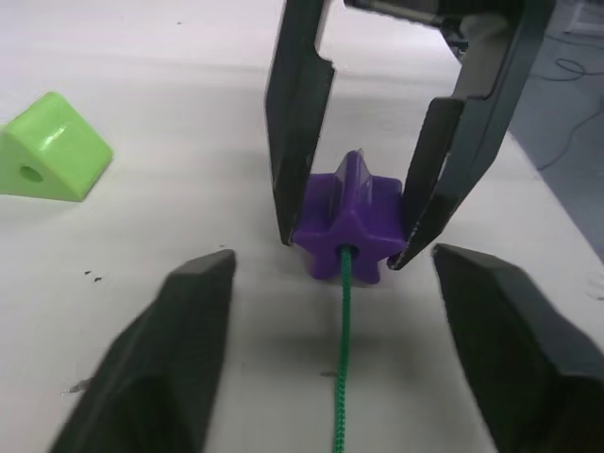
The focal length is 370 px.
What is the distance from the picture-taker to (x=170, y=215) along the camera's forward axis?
0.14 metres

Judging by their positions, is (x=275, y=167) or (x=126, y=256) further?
(x=126, y=256)

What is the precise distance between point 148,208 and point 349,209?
0.08 meters

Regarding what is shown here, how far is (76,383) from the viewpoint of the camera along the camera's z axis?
94 millimetres

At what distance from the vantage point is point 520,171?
17.2cm

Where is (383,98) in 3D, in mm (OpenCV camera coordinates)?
(47, -73, 214)

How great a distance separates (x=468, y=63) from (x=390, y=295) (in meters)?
0.07

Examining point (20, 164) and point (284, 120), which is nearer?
point (284, 120)

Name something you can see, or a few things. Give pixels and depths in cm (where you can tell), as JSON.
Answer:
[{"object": "lace", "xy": [343, 341]}, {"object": "lime green wedge block", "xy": [51, 150], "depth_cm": 13.0}]

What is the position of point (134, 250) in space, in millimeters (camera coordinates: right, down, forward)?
(-56, 8, 124)

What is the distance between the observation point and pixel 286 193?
0.323 ft

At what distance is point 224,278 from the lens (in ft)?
0.27

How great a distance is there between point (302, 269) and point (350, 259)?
2.1 centimetres

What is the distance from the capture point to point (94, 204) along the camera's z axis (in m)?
0.14

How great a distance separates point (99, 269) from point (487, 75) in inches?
4.83

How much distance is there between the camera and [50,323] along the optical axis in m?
0.10

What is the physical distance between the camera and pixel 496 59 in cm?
8.3
